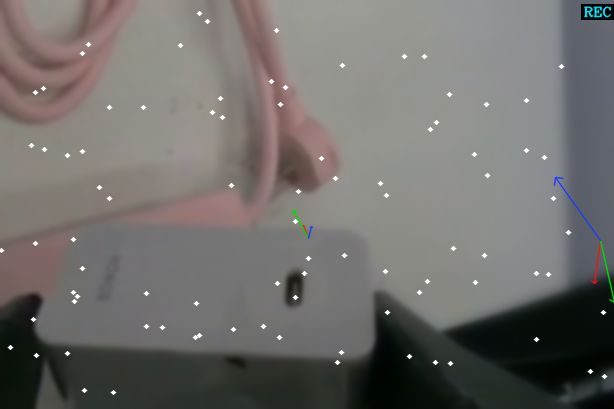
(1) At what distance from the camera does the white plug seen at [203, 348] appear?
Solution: It's roughly 113 mm from the lens.
